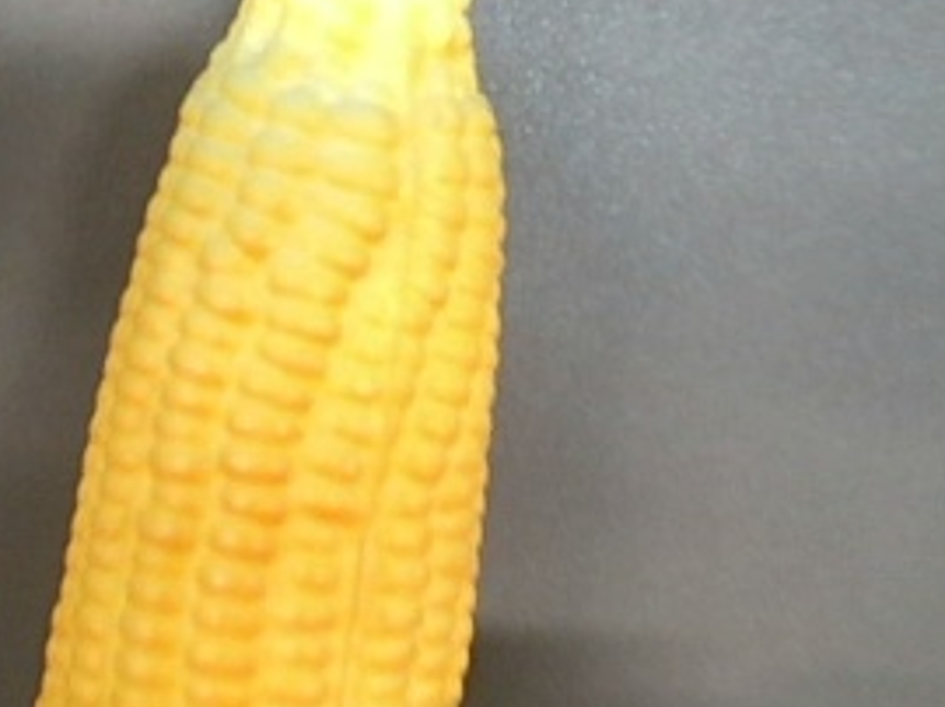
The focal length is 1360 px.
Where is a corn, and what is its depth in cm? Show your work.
Pixel: (260, 645)
Opposite edges: (90, 454), (482, 510)
Size in pixels = sqrt((482 - 90)**2 + (510 - 454)**2) = 396 px
Real size ~ 4.2 cm
Distance = focal length * real size / size in pixels = 1360 * 4.2 / 396 = 14.4 cm
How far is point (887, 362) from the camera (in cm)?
17.5
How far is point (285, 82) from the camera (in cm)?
13.6
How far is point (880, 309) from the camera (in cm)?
17.4
